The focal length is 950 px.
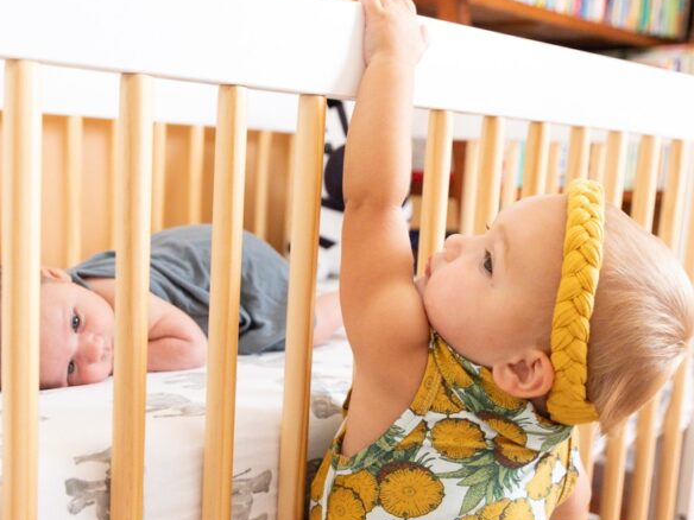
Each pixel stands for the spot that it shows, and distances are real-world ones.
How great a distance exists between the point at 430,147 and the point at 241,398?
27 cm

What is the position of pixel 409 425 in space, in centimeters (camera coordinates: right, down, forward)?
(5, 12, 71)

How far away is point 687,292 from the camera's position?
0.69 m

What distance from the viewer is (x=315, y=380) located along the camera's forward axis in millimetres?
928

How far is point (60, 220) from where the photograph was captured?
5.08 ft

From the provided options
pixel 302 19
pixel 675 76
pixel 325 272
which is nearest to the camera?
pixel 302 19

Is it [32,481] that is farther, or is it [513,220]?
[513,220]

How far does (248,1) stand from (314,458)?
1.34 ft

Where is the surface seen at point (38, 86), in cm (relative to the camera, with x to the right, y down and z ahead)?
(-17, -10, 53)

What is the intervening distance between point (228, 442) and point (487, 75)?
37cm

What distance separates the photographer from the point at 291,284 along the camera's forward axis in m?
0.71

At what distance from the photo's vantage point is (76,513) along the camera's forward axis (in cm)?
64

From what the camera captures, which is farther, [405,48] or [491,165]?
[491,165]

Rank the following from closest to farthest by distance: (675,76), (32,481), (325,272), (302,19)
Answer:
(32,481), (302,19), (675,76), (325,272)

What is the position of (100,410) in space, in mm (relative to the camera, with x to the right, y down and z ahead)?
(-198, 121, 750)

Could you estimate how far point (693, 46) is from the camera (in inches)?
85.4

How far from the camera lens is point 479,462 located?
0.72 meters

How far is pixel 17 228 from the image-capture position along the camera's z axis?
0.53 m

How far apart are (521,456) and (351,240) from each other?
8.2 inches

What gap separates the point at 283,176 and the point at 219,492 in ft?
3.95

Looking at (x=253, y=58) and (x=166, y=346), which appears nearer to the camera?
(x=253, y=58)

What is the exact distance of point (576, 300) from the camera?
0.64m

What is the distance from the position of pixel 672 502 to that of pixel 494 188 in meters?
0.56
